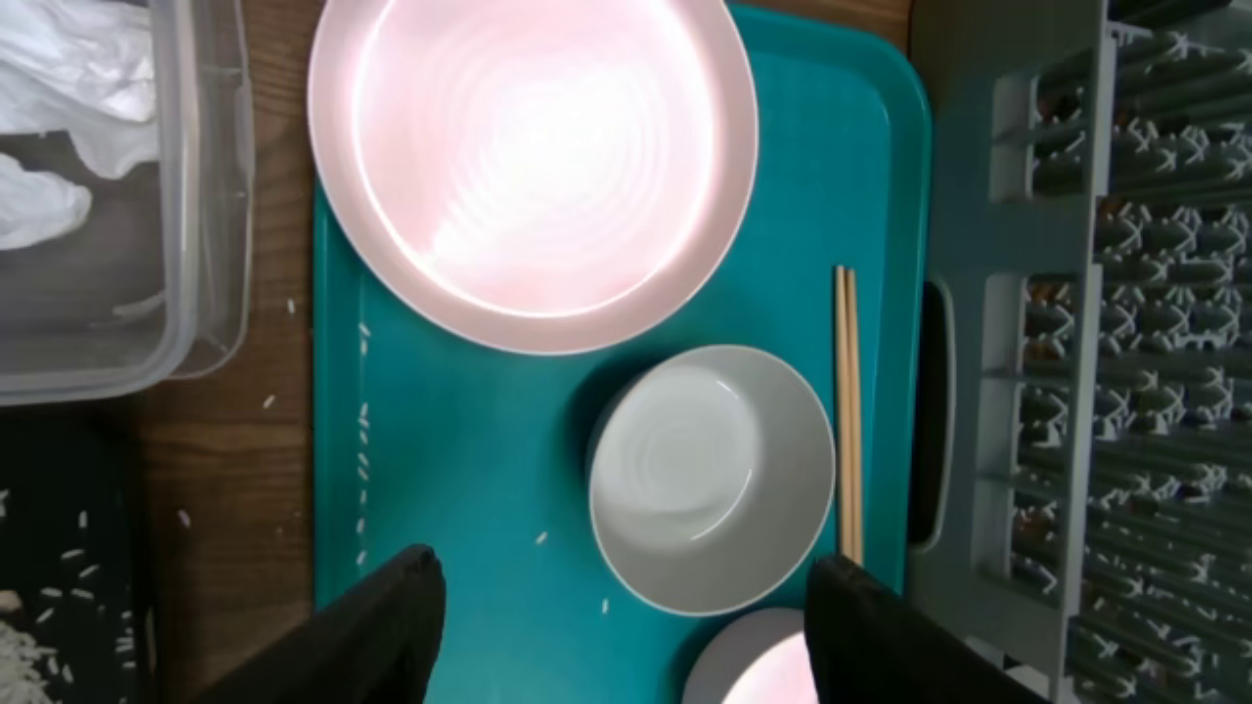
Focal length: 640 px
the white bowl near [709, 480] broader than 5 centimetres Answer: Yes.
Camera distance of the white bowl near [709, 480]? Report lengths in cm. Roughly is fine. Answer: Depth: 32 centimetres.
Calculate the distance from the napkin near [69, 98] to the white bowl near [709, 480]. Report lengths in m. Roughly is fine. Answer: Somewhere around 0.29 metres.
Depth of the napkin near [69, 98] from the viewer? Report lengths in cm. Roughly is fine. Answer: About 20 centimetres from the camera.
